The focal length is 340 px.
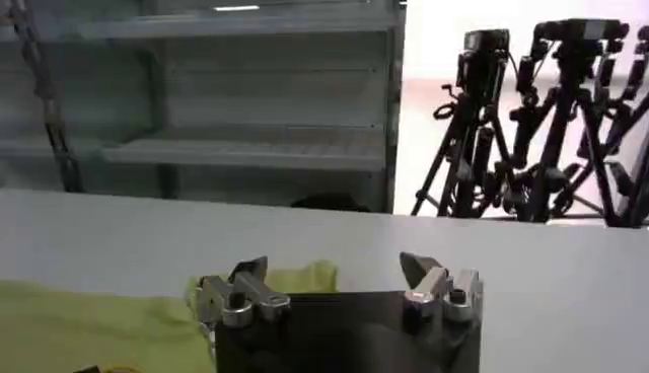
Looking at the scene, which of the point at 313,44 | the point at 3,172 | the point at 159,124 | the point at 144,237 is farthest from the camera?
the point at 3,172

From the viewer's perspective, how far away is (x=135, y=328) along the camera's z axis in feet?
0.911

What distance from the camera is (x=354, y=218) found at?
1.517 ft

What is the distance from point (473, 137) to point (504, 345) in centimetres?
83.1

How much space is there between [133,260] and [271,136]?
83.8 cm

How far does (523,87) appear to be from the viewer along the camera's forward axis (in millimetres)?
919

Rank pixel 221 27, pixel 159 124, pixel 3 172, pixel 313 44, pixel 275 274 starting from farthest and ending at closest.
1. pixel 3 172
2. pixel 159 124
3. pixel 313 44
4. pixel 221 27
5. pixel 275 274

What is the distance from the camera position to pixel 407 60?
1.191 meters

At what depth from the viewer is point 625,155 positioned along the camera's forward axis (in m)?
1.138

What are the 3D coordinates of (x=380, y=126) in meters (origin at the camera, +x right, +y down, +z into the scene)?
(0.194, -0.248, 1.249)

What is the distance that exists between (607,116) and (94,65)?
1.632 m

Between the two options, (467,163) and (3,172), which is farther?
(3,172)

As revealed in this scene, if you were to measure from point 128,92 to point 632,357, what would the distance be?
1.414 m

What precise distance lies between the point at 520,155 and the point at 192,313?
995 millimetres

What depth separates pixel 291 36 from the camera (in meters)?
1.193

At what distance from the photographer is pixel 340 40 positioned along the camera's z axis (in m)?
1.171

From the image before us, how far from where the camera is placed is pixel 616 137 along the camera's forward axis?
106.8 cm

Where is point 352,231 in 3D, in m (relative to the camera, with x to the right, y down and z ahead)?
(0.030, 0.049, 0.428)

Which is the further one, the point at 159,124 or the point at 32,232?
the point at 159,124

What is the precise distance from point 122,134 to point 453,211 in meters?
1.151

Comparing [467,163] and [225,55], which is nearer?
[467,163]

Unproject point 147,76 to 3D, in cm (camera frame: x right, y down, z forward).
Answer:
(-69.3, -44.6, 127.4)

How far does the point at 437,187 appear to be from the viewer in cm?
128.8
